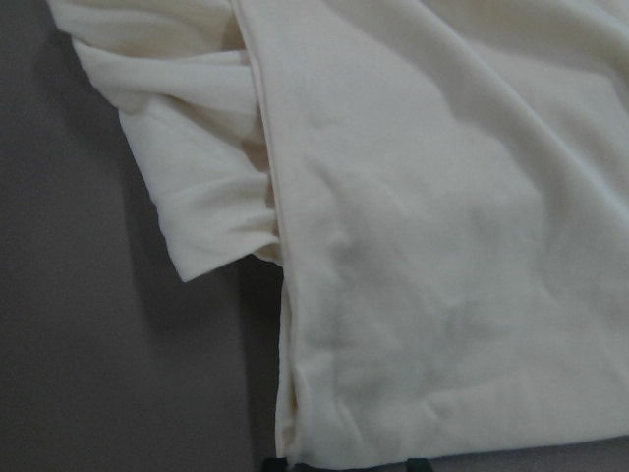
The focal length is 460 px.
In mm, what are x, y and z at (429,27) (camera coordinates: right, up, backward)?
(45, 83, -178)

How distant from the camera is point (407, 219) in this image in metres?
0.16

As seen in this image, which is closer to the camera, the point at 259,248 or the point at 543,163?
the point at 259,248

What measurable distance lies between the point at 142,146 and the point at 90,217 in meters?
0.03

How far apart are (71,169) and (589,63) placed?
21.0 centimetres

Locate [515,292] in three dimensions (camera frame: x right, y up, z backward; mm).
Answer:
(75, -20, -171)

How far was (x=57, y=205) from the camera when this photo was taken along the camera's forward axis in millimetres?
160

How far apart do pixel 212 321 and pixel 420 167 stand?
0.303ft

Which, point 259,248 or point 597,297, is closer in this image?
point 259,248

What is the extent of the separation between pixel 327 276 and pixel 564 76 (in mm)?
134

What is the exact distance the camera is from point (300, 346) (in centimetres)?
14.7

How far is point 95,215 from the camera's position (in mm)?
162

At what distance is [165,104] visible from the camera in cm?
15.5

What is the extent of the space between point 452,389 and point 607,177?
0.10m

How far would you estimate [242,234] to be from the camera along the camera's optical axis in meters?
0.15

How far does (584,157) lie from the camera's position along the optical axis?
0.18 m

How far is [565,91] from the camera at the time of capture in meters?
0.19

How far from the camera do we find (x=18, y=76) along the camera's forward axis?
0.16 metres

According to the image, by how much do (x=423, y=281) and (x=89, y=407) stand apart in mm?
120

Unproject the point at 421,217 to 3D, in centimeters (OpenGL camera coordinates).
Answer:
(3.7, 0.7, -15.8)

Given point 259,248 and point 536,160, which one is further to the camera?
point 536,160
